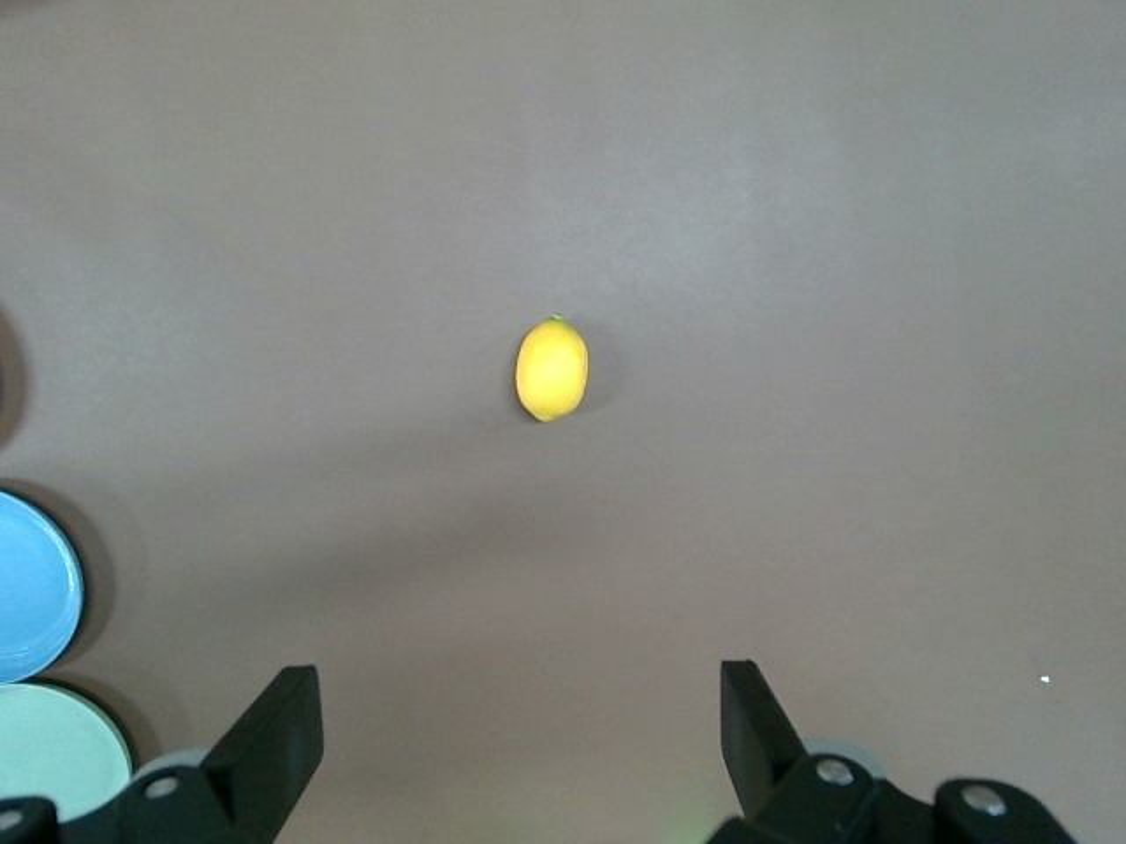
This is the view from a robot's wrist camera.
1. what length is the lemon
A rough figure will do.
4 in.
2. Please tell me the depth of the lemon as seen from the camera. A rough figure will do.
22 in.
